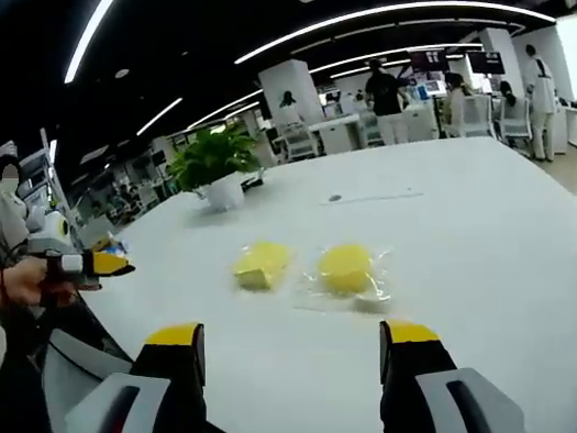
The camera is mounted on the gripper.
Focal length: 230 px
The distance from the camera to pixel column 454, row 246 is 31.5 centimetres.
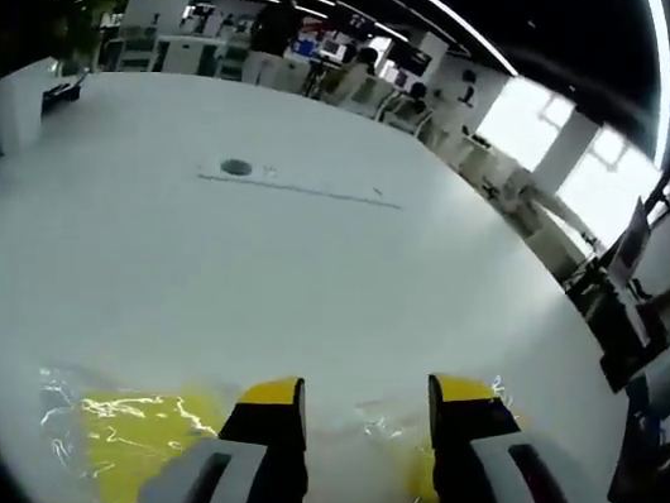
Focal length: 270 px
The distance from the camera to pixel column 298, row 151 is 42.0 centimetres.
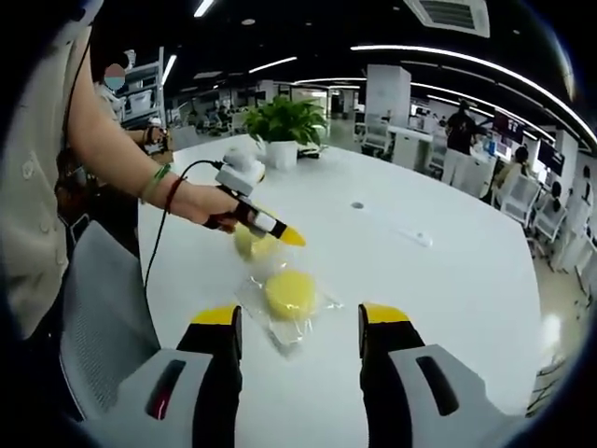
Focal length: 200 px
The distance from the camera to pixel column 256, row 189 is 69.1 centimetres.
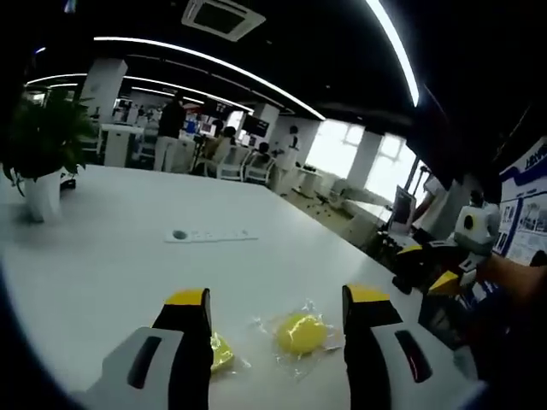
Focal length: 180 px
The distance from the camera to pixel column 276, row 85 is 380.3 centimetres.
